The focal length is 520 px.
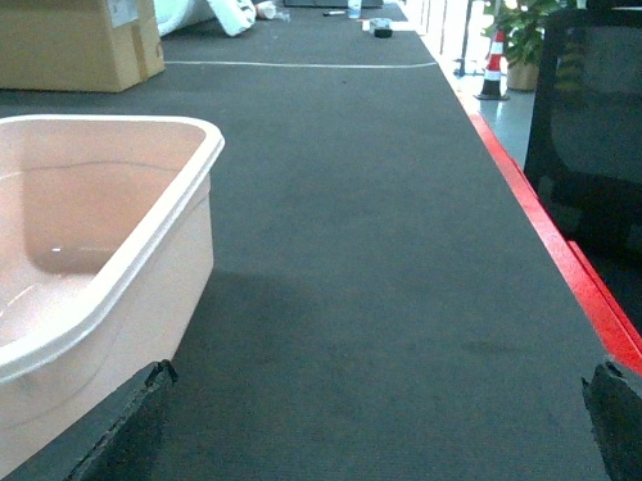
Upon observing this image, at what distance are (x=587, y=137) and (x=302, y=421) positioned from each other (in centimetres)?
114.2

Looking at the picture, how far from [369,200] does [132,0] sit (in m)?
0.86

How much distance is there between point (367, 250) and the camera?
22.31 inches

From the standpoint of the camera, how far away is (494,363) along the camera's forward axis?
0.41 metres

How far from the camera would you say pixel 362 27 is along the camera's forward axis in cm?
211.4

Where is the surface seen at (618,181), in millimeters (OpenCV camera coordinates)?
(697, -138, 1192)

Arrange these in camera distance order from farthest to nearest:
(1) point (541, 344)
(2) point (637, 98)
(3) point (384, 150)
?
(2) point (637, 98)
(3) point (384, 150)
(1) point (541, 344)

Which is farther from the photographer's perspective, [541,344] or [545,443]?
[541,344]

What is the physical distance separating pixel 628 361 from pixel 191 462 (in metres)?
0.35

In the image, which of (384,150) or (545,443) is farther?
(384,150)

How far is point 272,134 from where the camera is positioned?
36.46 inches

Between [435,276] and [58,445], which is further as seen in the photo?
[435,276]

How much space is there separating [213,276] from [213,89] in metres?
0.80

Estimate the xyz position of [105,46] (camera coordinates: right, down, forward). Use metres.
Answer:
(-0.458, -0.413, 1.115)

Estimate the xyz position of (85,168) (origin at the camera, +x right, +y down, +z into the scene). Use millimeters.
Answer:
(-218, -66, 482)

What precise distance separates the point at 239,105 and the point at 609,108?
0.84 metres

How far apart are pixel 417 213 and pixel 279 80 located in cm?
76.1

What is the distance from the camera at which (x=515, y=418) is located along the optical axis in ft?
1.17

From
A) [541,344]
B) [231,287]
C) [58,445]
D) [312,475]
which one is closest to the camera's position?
[58,445]

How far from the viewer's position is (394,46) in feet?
5.59

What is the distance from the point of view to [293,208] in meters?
0.66

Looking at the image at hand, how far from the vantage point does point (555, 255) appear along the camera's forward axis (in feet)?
1.83

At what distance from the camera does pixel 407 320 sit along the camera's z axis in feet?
1.50
